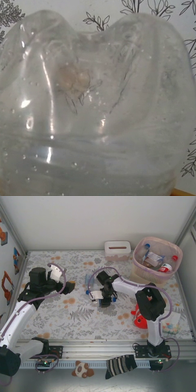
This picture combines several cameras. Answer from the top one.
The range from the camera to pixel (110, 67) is 4in.
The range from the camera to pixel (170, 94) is 4in.
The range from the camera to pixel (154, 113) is 4in.
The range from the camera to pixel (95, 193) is 2in.
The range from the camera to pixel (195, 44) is 4in.
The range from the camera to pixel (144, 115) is 4in.
